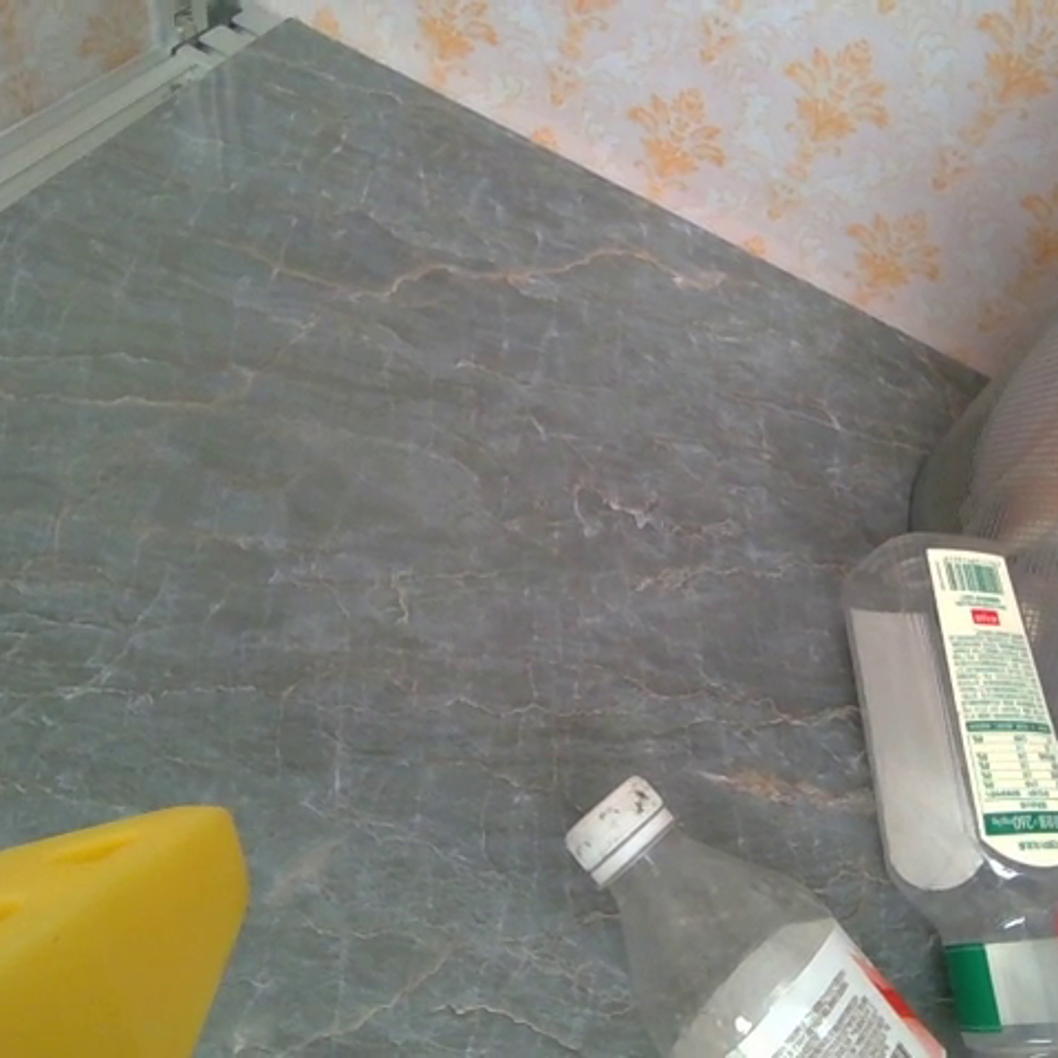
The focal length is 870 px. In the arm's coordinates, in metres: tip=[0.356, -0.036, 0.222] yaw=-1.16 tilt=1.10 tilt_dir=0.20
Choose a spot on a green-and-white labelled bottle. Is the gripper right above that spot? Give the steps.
Green-and-white labelled bottle: at (970, 752)
Where the gripper would land: (415, 1025)
Offset right in the picture ≈ 0.167 m
Offset up in the picture ≈ 0.083 m
Picture right, in the arm's axes = (cos(yaw), sin(yaw)) = (cos(-1.16), sin(-1.16)) = (0.399, -0.917)
Picture up, in the arm's axes = (-sin(yaw), cos(yaw)) = (0.917, 0.399)
Move = offset right · picture right + offset up · picture up = 0.167 · (0.399, -0.917) + 0.083 · (0.917, 0.399) = (0.143, -0.120) m
Target = tip + move = (0.356, -0.036) + (0.143, -0.120) = (0.499, -0.156) m
Length of the move = √(0.143² + (-0.120)²) = 0.187 m
Lined up (within 0.02 m)? 0.187 ≥ 0.02, so no
